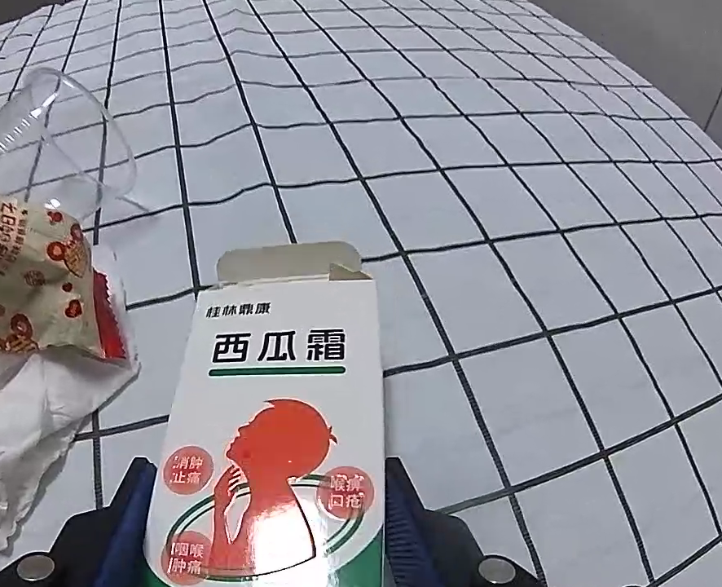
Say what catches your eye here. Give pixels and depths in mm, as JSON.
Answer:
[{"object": "carton", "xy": [271, 470], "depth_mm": 97}]

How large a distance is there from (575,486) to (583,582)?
0.100 ft

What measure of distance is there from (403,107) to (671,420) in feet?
0.669

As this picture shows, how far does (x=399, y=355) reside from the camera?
162mm

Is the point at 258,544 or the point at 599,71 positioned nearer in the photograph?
the point at 258,544

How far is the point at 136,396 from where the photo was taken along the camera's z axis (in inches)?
5.59

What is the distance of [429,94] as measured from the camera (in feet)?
0.925

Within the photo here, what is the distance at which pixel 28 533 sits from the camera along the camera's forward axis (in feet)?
0.356

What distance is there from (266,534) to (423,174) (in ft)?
0.587

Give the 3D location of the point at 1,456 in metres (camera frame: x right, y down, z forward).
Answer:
(-0.099, 0.044, 0.108)

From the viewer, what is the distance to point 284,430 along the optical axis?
0.103 m

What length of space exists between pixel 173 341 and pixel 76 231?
0.161 feet

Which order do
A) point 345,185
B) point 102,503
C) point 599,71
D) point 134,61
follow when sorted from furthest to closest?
1. point 599,71
2. point 134,61
3. point 345,185
4. point 102,503

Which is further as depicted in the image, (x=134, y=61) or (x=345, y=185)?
(x=134, y=61)

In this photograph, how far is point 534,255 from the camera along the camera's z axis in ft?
0.658

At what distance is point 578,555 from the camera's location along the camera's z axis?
0.124 metres

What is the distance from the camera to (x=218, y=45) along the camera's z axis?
308mm

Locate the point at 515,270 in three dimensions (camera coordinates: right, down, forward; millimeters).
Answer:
(62, -10, 193)
